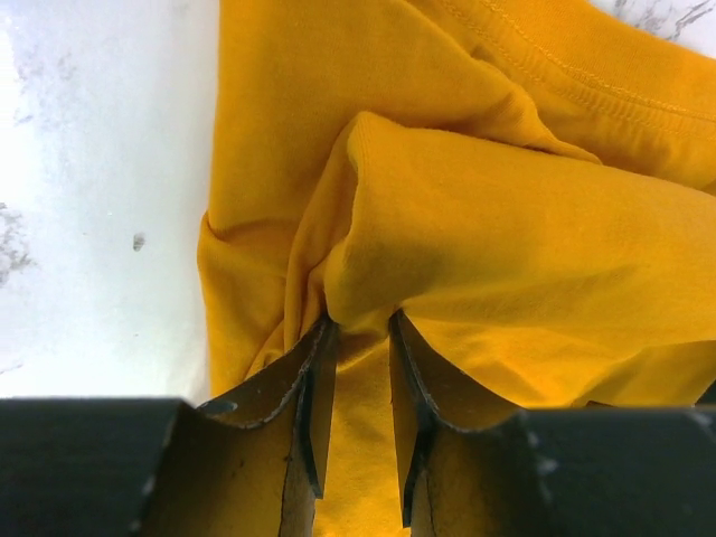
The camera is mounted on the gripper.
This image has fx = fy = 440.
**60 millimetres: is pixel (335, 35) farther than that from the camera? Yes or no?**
yes

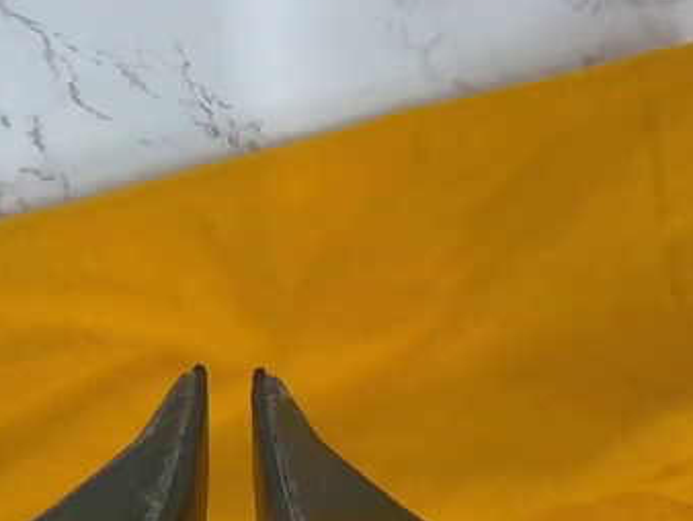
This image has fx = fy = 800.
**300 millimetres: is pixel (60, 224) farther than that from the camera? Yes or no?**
no

